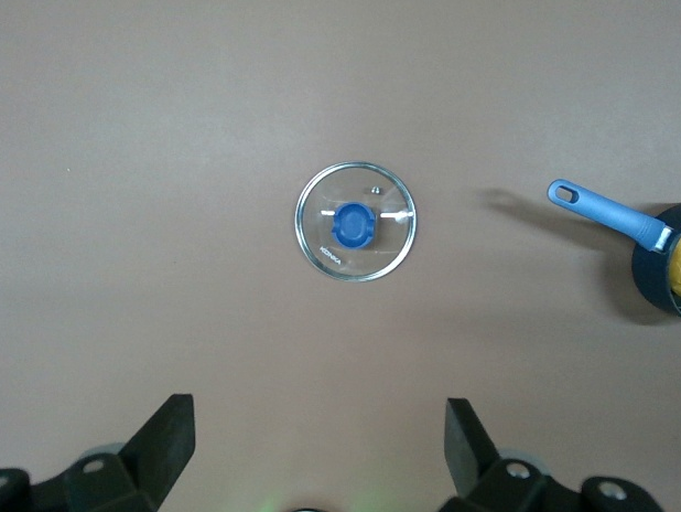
How much distance separates the camera from the lid (cm)? No need to be exact. Return JSON. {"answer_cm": 56}
Please report the distance between the lens and the point at (609,338). Answer in cm. No need to be exact. Return JSON. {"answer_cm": 61}
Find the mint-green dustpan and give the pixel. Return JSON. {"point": null}
